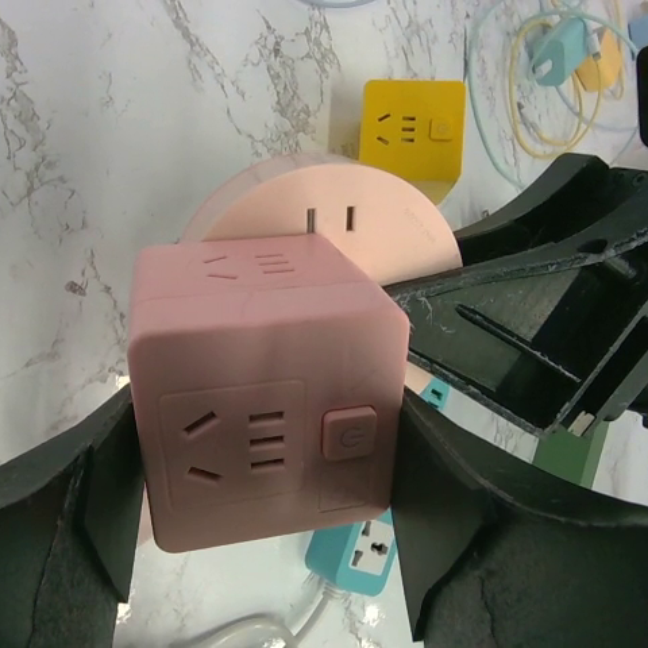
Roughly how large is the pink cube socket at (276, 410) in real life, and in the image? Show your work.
Actual size ~ 7.7 cm
Edges: (255, 240), (292, 532)
Size in pixels = sqrt((292 - 255)**2 + (532 - 240)**2) = 294 px
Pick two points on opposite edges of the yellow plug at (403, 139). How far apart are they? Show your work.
Actual size ~ 5.8 cm
Edges: (361, 137), (462, 142)
Size in pixels = sqrt((462 - 361)**2 + (142 - 137)**2) = 101 px
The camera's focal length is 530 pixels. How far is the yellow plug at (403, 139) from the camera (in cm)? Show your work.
Depth = focal length * actual size / size in pixels = 530 * 5.8 / 101 = 30.4 cm
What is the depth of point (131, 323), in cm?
10.7
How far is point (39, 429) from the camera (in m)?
0.257
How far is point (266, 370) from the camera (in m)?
0.107
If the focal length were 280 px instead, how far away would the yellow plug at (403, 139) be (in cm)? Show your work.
Depth = focal length * actual size / size in pixels = 280 * 5.8 / 101 = 16.1 cm
